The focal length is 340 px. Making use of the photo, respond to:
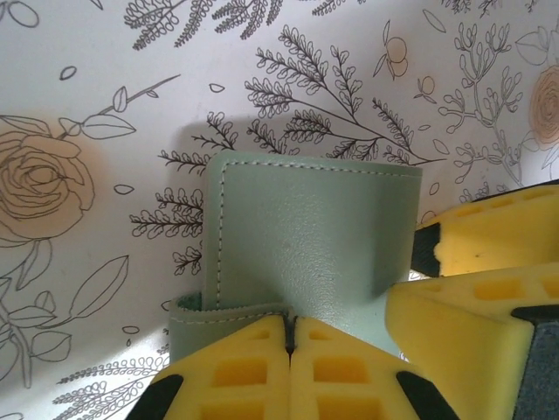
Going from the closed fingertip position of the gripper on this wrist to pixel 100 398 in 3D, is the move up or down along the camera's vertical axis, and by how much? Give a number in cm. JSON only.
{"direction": "down", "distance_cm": 2.0}

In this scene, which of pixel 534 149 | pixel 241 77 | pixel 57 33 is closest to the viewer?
pixel 57 33

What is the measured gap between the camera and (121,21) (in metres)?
0.08

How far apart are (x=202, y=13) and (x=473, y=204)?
4.99 inches

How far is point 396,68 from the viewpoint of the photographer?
4.84 inches

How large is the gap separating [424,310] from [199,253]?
64 mm

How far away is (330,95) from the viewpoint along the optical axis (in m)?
0.11

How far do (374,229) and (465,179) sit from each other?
7.2 centimetres

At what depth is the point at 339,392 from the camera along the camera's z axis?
58 millimetres

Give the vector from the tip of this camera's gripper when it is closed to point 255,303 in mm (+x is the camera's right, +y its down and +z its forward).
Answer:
(-9, -9, 1)

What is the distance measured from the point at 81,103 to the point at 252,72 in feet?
0.15

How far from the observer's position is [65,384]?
92mm

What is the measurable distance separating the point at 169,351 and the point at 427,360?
7.4cm

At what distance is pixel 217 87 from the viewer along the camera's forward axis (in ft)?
0.32

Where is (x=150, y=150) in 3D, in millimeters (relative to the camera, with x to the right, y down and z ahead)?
(-35, -16, 91)

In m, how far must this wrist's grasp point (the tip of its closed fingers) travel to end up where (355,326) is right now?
0.03

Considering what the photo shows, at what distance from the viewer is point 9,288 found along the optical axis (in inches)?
3.24

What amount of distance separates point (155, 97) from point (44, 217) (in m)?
0.04

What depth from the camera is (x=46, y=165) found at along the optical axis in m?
0.08

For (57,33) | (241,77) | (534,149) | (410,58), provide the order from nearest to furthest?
(57,33)
(241,77)
(410,58)
(534,149)

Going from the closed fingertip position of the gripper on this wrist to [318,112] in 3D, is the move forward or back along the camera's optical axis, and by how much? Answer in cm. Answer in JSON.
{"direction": "forward", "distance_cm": 1.8}

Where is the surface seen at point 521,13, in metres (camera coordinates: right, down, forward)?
(0.104, -0.086, 0.148)

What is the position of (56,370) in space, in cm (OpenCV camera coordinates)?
(-6.1, 4.3, 9.0)

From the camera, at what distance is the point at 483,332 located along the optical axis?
6.9 cm

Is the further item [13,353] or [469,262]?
[469,262]

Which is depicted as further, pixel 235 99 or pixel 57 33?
pixel 235 99

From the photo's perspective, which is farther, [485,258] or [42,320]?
[485,258]
